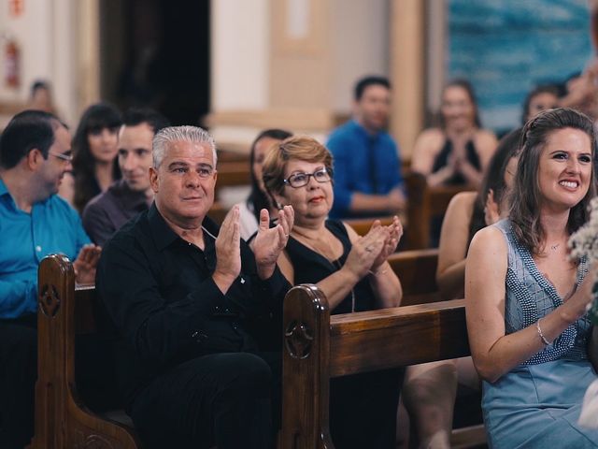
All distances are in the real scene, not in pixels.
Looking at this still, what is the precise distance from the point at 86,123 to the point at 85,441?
271 cm

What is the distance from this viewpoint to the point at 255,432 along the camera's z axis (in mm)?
4271

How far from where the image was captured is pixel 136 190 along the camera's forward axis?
6.27 meters

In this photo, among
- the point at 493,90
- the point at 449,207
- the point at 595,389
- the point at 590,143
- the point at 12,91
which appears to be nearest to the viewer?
the point at 595,389

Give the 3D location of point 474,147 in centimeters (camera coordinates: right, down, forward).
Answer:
(109, -48, 956)

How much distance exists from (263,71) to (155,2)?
1060 centimetres

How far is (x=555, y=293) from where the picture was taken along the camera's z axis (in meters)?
4.33

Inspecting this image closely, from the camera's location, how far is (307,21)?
12264 mm

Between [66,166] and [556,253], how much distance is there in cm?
196

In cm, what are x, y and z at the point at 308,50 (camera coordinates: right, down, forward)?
(8, -139, 1229)

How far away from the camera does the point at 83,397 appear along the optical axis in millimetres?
5271

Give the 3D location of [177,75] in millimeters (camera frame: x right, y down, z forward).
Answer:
(-1829, -2252, 23328)

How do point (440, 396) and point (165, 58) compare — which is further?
point (165, 58)

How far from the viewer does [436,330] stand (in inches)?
176

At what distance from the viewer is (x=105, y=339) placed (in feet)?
17.6

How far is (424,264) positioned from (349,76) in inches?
247

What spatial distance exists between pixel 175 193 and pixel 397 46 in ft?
24.7

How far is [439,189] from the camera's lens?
28.3ft

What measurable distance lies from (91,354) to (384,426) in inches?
42.3

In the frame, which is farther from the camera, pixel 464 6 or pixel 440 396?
pixel 464 6

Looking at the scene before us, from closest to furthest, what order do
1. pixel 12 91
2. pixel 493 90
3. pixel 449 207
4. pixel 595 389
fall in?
1. pixel 595 389
2. pixel 449 207
3. pixel 493 90
4. pixel 12 91

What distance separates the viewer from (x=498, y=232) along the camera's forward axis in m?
4.39

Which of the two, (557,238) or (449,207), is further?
(449,207)
